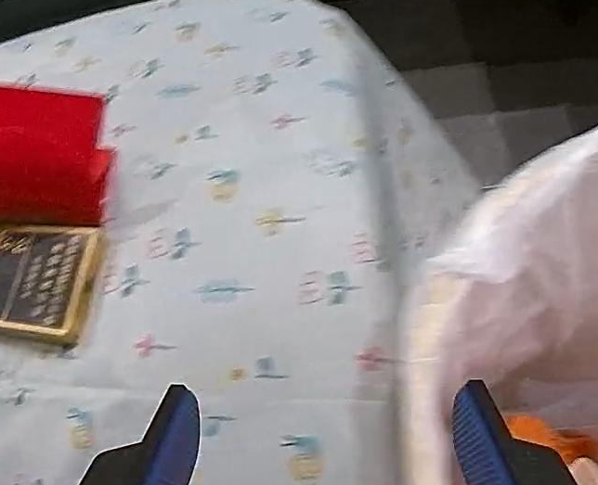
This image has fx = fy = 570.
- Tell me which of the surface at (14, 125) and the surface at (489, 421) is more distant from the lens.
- the surface at (14, 125)
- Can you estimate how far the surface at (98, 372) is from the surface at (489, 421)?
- 20.0 cm
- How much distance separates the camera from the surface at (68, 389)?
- 25.1 cm
